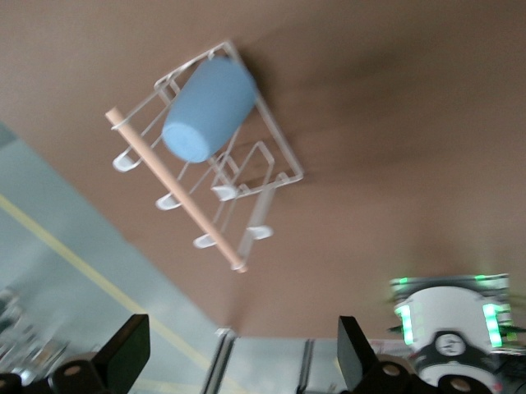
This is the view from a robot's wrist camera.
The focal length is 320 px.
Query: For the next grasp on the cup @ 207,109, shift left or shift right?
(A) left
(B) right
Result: A
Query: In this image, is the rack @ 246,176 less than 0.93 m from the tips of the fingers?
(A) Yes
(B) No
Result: A
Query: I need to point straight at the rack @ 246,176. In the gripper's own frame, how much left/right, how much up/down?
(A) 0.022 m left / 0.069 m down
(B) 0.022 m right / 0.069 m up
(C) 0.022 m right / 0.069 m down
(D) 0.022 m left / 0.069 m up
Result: D
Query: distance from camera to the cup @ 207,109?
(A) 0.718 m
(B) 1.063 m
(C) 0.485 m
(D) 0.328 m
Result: D
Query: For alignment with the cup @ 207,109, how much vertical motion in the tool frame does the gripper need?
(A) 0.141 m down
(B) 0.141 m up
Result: B
